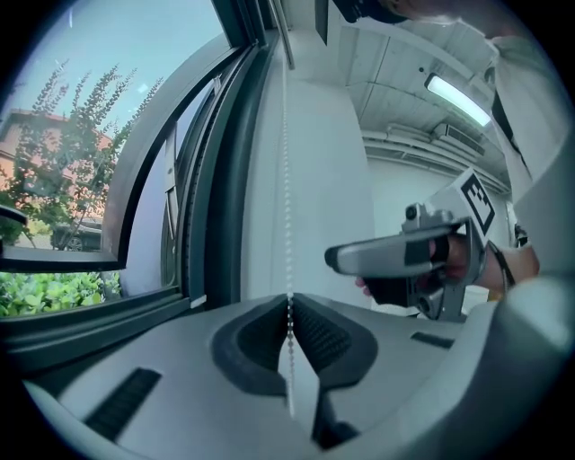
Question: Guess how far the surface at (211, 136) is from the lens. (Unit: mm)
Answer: 174mm

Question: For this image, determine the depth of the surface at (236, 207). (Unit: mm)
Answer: 211mm

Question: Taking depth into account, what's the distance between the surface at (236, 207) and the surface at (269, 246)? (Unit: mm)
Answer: 84mm

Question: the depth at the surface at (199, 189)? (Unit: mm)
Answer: 168mm

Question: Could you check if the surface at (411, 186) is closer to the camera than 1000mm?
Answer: no

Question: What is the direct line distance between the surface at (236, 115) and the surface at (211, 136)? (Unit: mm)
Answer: 103mm

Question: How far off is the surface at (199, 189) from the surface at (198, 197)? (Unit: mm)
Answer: 12mm

